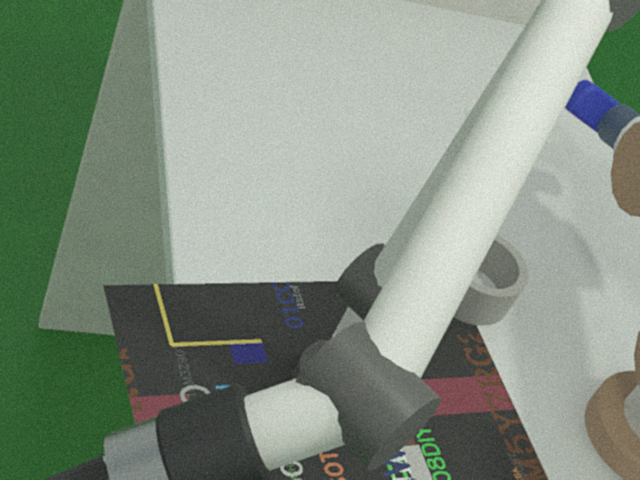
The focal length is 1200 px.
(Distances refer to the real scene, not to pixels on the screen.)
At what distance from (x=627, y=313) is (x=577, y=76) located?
0.613 metres

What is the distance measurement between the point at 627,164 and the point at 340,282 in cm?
39.2

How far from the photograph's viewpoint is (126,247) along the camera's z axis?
6.365 feet

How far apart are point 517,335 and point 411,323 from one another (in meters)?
0.575

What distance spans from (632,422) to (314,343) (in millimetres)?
328

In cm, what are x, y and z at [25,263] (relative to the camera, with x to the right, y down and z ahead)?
(-52.8, 4.2, 214.5)

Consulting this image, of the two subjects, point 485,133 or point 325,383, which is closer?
point 325,383

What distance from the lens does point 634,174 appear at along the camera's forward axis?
1.229 m

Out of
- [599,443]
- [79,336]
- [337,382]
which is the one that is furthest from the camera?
[79,336]

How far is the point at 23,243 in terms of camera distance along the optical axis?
217.5 cm

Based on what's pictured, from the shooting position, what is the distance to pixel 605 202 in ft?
4.869

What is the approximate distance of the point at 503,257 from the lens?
129.1 centimetres

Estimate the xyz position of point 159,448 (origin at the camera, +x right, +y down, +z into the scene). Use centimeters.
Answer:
(-9.4, 12.2, 70.0)

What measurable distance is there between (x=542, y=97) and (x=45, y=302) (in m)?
1.396

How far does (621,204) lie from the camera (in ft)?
4.085

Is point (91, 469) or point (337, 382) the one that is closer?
point (337, 382)

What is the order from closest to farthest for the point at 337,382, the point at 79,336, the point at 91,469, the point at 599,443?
the point at 337,382, the point at 91,469, the point at 599,443, the point at 79,336

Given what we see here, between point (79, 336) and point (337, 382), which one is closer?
point (337, 382)

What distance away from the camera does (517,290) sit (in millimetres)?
1243

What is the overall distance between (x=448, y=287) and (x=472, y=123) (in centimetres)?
21.9

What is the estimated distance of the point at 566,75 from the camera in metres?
0.788

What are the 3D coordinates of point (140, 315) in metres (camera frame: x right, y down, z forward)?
(-0.168, 0.070, 1.118)

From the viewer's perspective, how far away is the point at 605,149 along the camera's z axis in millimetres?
1564
